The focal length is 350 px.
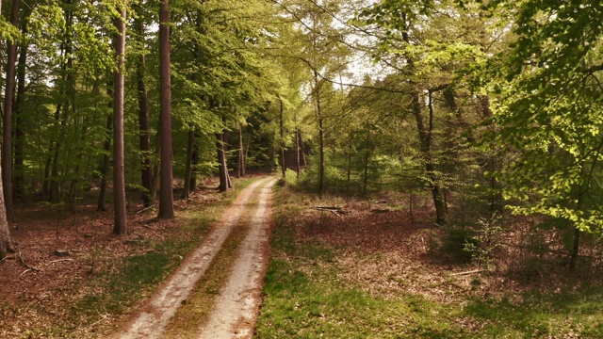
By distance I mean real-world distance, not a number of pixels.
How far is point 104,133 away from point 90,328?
11074 millimetres

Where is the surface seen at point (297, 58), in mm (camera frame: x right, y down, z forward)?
(-223, -5818, 18531)

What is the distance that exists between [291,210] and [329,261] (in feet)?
27.9

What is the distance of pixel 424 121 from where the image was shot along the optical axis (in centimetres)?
1769

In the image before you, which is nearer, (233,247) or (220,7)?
(233,247)

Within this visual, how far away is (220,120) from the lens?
21.1 metres

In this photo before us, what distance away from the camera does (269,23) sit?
1841cm

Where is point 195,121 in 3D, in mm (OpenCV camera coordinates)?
(-5669, -2545, 18859)

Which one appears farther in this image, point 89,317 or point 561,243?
point 561,243

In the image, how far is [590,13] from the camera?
3.99m

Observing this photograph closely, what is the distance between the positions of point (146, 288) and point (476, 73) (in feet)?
33.3

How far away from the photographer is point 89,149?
637 inches

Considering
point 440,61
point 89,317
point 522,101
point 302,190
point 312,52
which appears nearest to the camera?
point 522,101

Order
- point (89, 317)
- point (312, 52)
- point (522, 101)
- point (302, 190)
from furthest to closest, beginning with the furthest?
point (302, 190)
point (312, 52)
point (89, 317)
point (522, 101)

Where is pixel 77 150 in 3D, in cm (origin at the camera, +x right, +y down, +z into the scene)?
(-1043, -90, 1644)

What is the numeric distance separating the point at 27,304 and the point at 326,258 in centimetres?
921

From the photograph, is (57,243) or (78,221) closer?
(57,243)

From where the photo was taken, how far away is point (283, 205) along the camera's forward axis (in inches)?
934

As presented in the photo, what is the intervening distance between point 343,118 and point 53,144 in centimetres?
1644

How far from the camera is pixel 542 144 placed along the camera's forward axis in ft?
20.3

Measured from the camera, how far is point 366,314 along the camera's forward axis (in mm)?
9180

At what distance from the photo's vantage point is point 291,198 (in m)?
25.6

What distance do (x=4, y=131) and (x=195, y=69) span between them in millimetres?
9512
